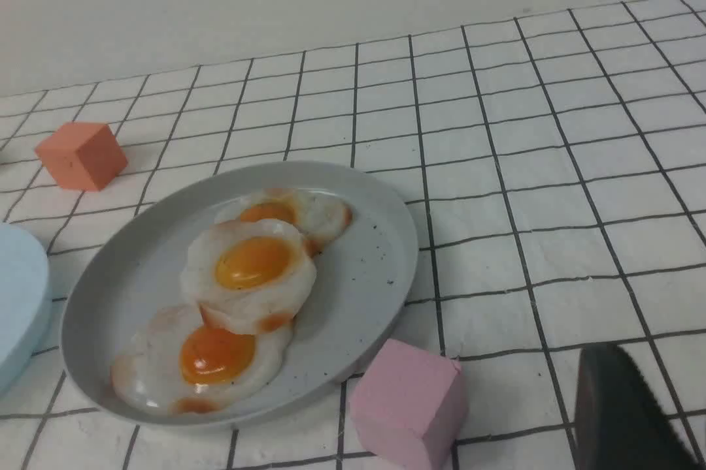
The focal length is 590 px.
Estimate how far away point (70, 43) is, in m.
0.54
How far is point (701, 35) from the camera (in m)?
0.46
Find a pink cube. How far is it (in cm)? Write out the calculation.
Position in the image: (408, 401)
Opposite edges: (358, 381), (459, 428)
Span in pixels = sqrt((459 - 358)^2 + (428 - 381)^2) = 111 px
True span: about 4.6 cm
Distance from the camera = focal length * true span / span in pixels = 590 * 4.6 / 111 = 24.5 cm
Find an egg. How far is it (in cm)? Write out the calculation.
Position in the image: (252, 267)
Opposite edges: (179, 280), (316, 273)
Span in pixels = sqrt((316 - 179)^2 + (280 - 273)^2) = 137 px
True span: about 7.4 cm
Distance from the camera = focal length * true span / span in pixels = 590 * 7.4 / 137 = 31.9 cm
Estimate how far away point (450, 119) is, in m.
0.43
